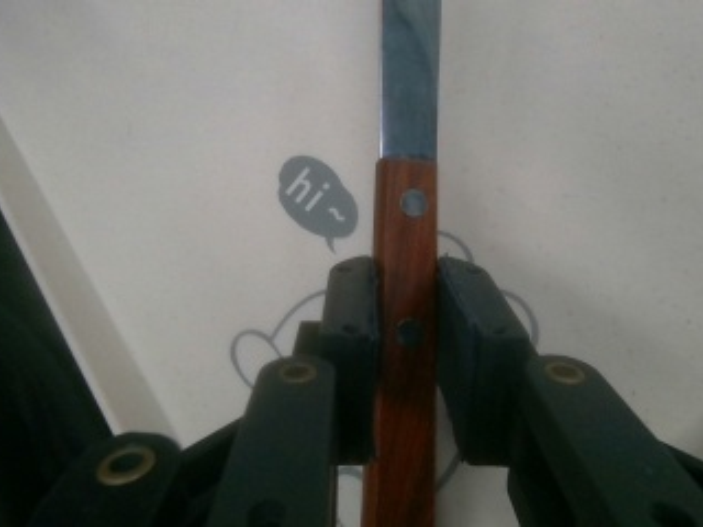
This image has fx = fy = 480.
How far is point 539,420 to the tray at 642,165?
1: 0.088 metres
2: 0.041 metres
1
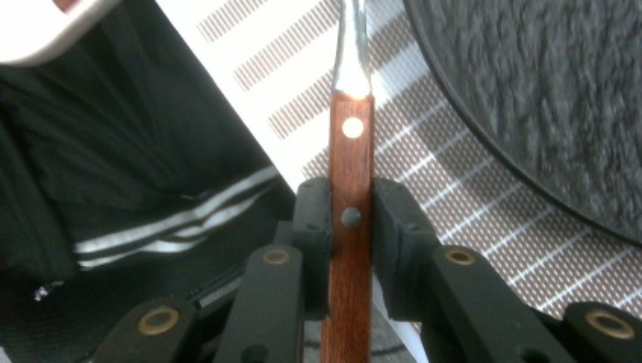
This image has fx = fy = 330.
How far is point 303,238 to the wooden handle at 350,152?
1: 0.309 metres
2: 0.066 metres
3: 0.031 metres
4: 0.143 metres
3
